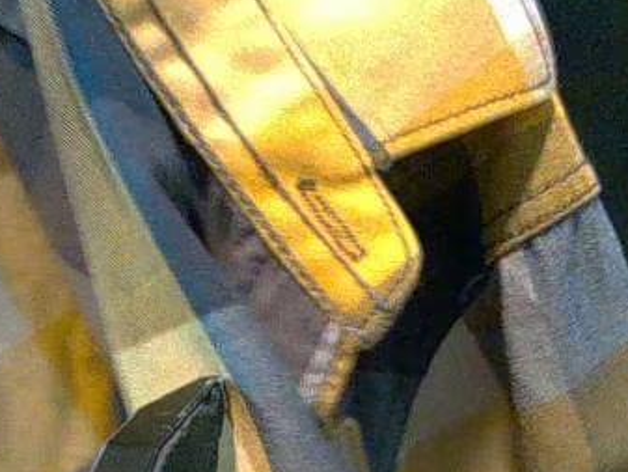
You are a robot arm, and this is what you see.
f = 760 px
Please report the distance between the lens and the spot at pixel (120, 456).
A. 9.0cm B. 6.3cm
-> A.
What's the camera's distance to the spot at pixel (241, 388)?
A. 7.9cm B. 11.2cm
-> B.
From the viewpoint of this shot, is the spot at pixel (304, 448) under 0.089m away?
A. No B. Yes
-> A.
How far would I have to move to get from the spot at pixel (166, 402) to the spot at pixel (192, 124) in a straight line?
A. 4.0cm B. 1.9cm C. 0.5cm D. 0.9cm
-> A.
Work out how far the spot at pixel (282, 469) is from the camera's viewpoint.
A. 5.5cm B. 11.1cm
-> B.
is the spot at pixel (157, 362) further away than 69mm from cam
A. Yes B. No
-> A.
